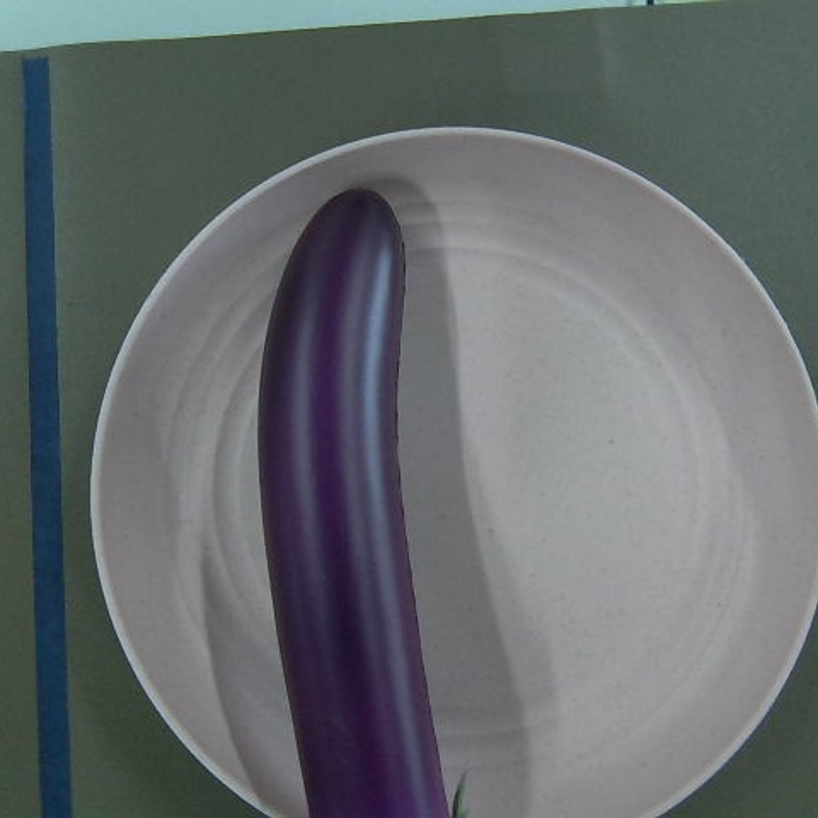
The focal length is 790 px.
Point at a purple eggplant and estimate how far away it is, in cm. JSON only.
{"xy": [329, 469], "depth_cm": 22.9}
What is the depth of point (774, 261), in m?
0.289
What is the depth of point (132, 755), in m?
0.259
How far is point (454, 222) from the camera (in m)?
0.280
